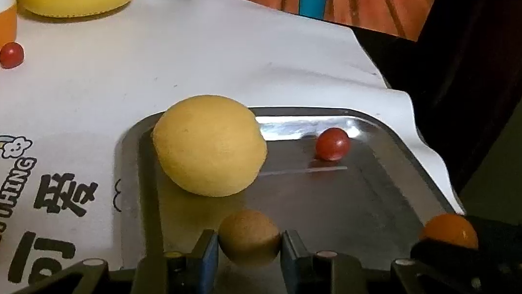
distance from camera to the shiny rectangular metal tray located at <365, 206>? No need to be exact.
0.23 m.

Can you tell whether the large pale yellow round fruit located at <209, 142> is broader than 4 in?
No.

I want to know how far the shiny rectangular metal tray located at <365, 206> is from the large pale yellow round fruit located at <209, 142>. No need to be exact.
0.12 m.

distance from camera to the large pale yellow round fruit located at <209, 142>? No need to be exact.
0.19 m.

